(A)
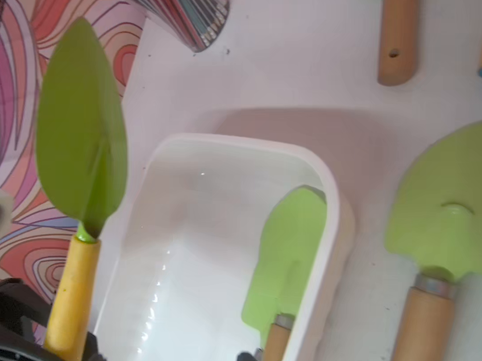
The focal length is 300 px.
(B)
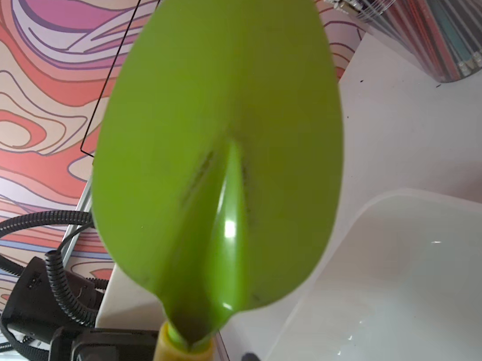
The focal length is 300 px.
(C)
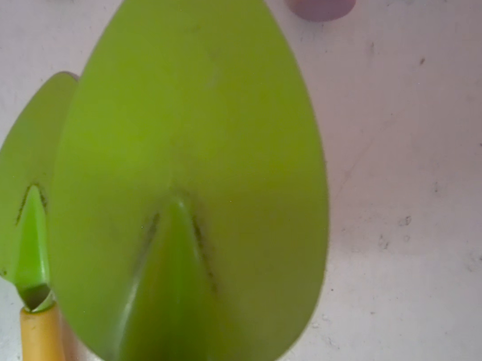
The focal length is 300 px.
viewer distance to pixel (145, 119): 2.5 inches
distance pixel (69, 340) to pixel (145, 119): 5.7 inches
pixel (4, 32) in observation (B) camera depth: 20.3 inches
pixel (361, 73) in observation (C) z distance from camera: 6.9 inches
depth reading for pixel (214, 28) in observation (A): 17.8 inches
